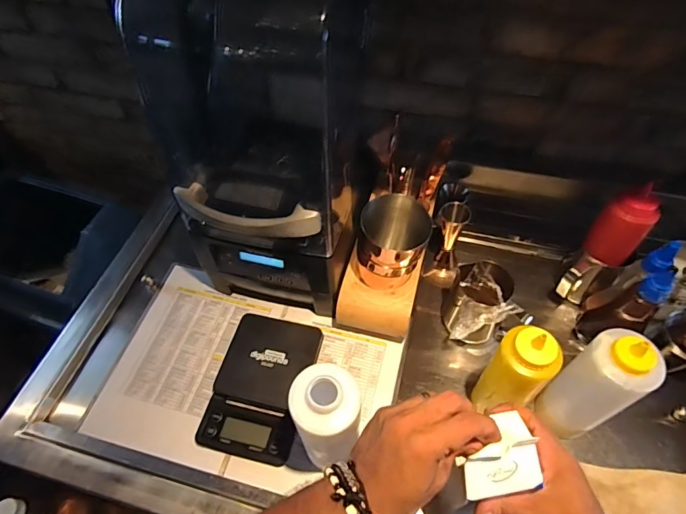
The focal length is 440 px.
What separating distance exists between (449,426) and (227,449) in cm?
33.5

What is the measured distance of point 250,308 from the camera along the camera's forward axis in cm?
70.7

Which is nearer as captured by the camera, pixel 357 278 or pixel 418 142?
pixel 357 278

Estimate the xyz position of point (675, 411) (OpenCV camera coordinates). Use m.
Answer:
(0.454, 0.211, 0.606)

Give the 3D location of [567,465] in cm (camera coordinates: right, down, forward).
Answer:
(21.4, 19.9, 42.3)

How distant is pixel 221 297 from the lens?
2.359 feet

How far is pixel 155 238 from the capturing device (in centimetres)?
78.6

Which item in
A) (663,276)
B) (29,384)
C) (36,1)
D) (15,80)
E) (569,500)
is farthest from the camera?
(15,80)

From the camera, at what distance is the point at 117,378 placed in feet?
2.129

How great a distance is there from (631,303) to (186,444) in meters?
0.617

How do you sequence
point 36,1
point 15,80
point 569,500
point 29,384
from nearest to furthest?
point 569,500, point 29,384, point 36,1, point 15,80

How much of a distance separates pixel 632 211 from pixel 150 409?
702mm

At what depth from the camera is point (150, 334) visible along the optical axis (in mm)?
685

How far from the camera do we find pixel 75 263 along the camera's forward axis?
92.7 centimetres

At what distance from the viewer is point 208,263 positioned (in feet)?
2.189

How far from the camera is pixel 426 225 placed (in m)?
0.568

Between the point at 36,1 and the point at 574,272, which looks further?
the point at 36,1

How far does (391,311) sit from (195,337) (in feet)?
0.992

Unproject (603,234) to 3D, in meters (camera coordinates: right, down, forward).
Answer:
(0.363, -0.032, 0.619)

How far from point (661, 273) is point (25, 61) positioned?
115.4 centimetres

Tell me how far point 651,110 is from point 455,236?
32.2 cm

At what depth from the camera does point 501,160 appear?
0.741 metres
